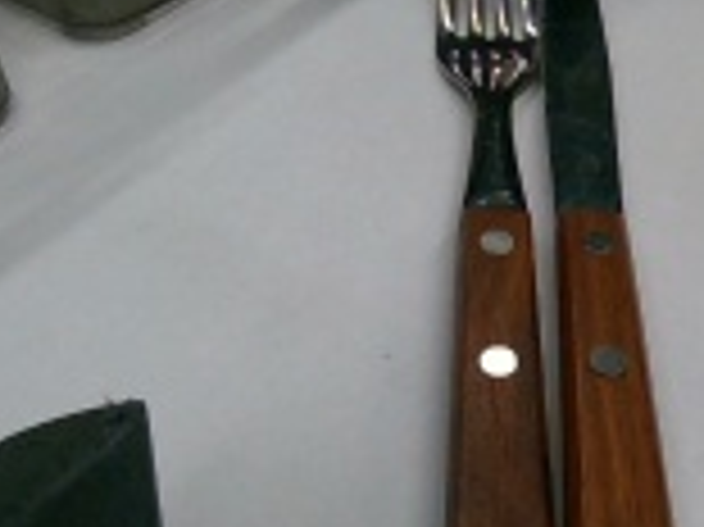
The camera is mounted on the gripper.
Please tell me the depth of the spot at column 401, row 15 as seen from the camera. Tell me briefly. The depth is 24.1 centimeters.
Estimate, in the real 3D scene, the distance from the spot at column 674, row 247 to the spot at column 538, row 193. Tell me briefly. About 2.9 centimeters apart.
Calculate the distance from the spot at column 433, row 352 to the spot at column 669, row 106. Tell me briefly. I'd say 8.7 centimeters.
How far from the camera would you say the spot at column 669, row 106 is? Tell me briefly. 21.3 centimeters or so.
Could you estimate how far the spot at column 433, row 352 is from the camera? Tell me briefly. 16.8 centimeters.
